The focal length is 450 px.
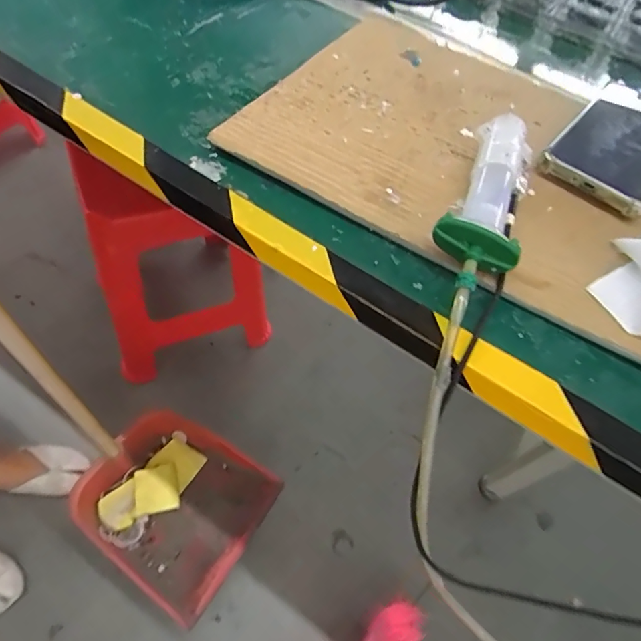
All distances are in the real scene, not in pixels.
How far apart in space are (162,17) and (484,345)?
406 mm

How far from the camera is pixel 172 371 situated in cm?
109.1

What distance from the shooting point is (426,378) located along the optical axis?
0.989 metres

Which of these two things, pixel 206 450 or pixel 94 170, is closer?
pixel 94 170

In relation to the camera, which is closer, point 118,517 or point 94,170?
point 94,170

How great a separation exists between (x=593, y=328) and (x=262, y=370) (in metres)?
0.884

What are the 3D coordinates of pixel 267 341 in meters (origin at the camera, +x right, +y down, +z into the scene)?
(-0.132, 0.054, 1.138)

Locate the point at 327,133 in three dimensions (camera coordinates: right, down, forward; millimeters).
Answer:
(5, -138, 333)

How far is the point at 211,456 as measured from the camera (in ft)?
2.700

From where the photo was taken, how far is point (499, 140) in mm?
305

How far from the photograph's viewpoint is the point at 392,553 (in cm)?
86.6

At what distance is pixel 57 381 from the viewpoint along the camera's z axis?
21.14 inches

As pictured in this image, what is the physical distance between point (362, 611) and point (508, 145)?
82.1cm

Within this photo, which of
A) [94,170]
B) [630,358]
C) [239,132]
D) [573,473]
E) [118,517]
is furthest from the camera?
[573,473]

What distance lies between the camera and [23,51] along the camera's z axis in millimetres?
354

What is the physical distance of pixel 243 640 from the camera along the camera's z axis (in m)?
0.781

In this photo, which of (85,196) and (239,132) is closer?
(239,132)

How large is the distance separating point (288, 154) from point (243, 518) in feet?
2.123

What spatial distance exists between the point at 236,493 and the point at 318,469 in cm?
21.7

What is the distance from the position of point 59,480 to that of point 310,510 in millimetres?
480

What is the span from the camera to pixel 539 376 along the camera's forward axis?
25.1 cm

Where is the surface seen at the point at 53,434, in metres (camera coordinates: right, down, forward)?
(-0.544, 0.233, 0.924)

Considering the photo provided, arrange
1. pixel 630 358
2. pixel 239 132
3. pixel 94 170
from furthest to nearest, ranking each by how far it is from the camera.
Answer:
1. pixel 94 170
2. pixel 239 132
3. pixel 630 358
